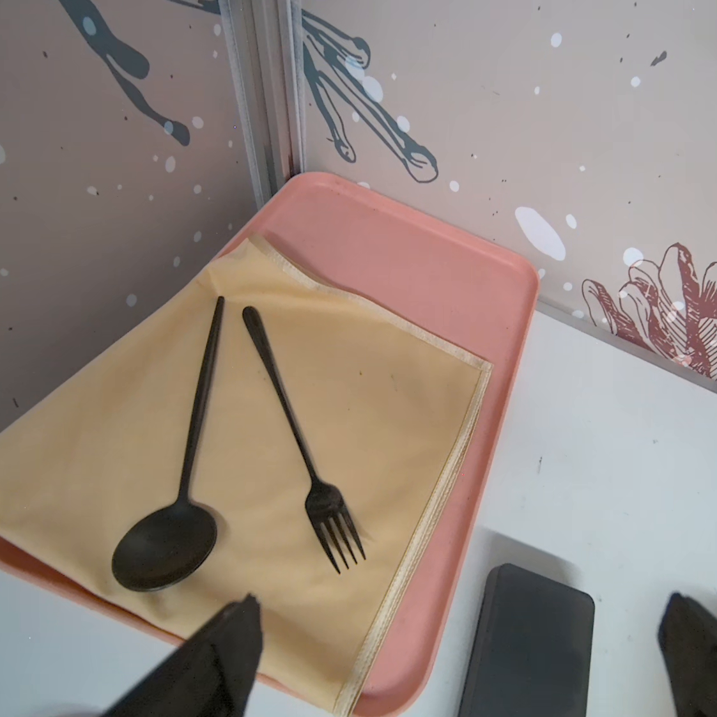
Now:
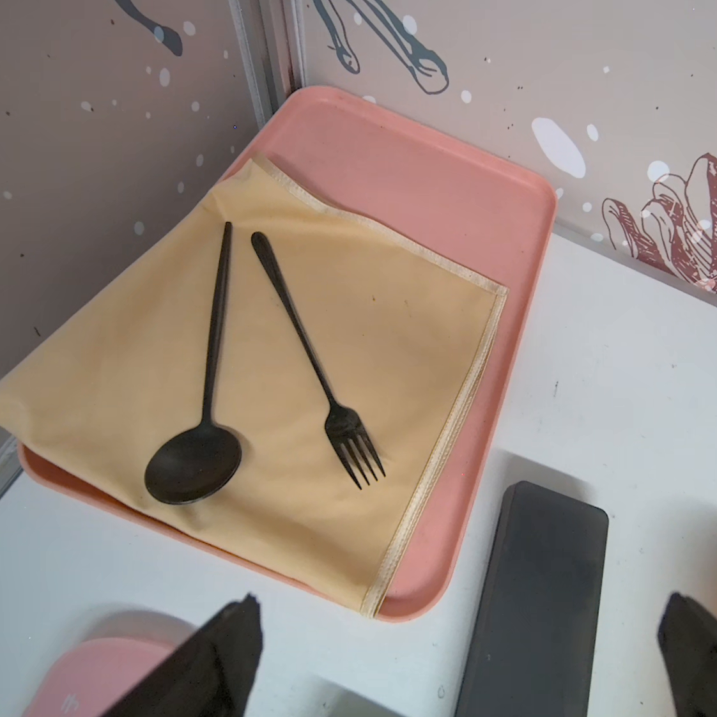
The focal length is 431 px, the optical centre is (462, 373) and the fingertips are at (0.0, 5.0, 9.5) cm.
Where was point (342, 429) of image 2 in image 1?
[324, 508]
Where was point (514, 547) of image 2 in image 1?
[498, 637]
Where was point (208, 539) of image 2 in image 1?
[174, 629]
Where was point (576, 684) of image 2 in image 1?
out of view
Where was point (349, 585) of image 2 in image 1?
[322, 681]
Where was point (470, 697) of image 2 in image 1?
out of view
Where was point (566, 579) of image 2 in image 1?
[551, 671]
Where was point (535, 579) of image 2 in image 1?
[519, 671]
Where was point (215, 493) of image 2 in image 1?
[185, 577]
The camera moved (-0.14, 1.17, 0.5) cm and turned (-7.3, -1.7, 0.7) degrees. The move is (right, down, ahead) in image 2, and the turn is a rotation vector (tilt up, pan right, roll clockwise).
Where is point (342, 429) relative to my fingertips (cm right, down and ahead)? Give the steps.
In image 1: (324, 508)
Lens distortion: small, but non-square pixels can throw off triangulation
Estimated depth ≈ 29.0 cm
Right of the camera ≈ -8.0 cm
Down from the camera ≈ 3.5 cm
From the fingertips = (right, down, depth) − fingertips = (-8.0, 3.5, 29.0) − (0.0, 5.0, 9.5) = (-8.0, -1.5, 19.5) cm
Would closing now pinch that exact spot? no
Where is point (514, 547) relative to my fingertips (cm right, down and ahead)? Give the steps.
In image 1: (498, 637)
Lens distortion: small, but non-square pixels can throw off triangulation
Estimated depth ≈ 26.9 cm
Right of the camera ≈ 3.3 cm
Down from the camera ≈ 10.2 cm
From the fingertips = (right, down, depth) − fingertips = (3.3, 10.2, 26.9) − (0.0, 5.0, 9.5) = (3.3, 5.2, 17.4) cm
Would closing now pinch that exact spot? no
